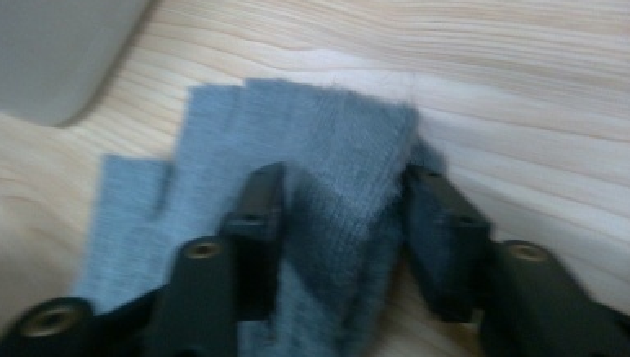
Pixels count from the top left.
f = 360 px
Q: Distance of the spot at (510, 220) from camera < 7.1 centimetres?
A: no
Q: Any idea how far the spot at (572, 178) is from the spot at (178, 51)?
A: A string stretched from the spot at (572, 178) to the spot at (178, 51) would measure 16.9 centimetres.
Q: Which is farther away in this picture, the spot at (178, 51) or the spot at (516, 13)?
A: In this photo, of the spot at (178, 51) and the spot at (516, 13), the more distant one is the spot at (178, 51).
Q: quick q: the spot at (394, 113) under 18 centimetres from the cam?
A: yes
Q: How far from the camera would you say the spot at (572, 178) is?
A: The z-distance from the camera to the spot at (572, 178) is 10.0 centimetres.
Q: Between the spot at (297, 96) and the spot at (516, 13), how far is it?
A: The estimated distance from the spot at (297, 96) to the spot at (516, 13) is 7.9 centimetres.
Q: Along the camera's optical axis, how much farther is the spot at (297, 96) than the spot at (354, 240)?
A: Subtracting the depth of the spot at (354, 240) from that of the spot at (297, 96) gives 2.6 centimetres.
Q: The spot at (394, 113) and the spot at (354, 240): distance?
A: The direct distance between the spot at (394, 113) and the spot at (354, 240) works out to 3.5 centimetres.
